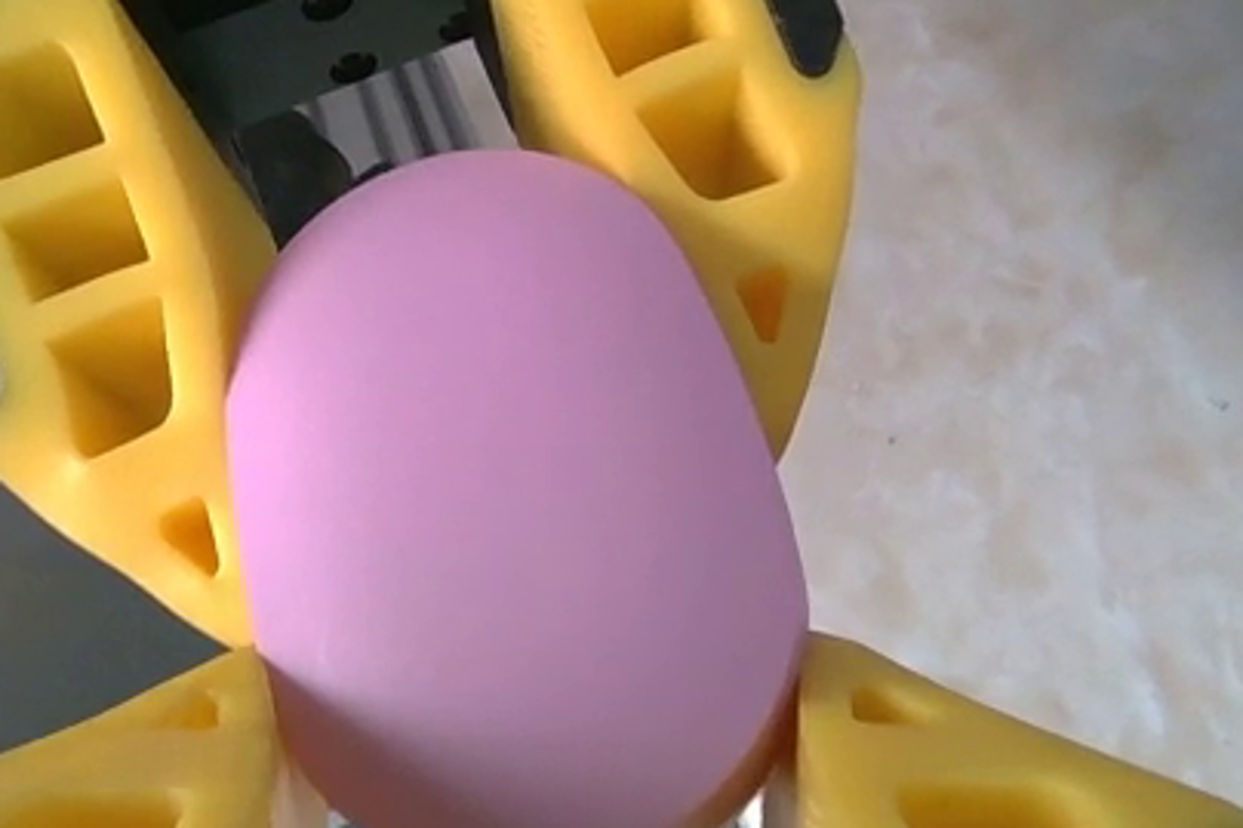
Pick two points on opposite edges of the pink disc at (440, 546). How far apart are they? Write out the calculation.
True span ≈ 3.8 cm
Edge pixels: (251, 600), (766, 453)
Span in the image = √((766 - 251)² + (600 - 453)²) = 536 px
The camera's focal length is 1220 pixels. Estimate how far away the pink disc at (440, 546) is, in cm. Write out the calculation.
Depth = focal length · true span / span in the image = 1220 · 3.8 / 536 = 8.6 cm
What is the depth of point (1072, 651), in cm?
33.7
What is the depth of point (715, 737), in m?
0.079
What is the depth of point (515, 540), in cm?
8.2
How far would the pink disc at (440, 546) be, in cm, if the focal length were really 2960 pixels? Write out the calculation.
Depth = focal length · true span / span in the image = 2960 · 3.8 / 536 = 21.0 cm
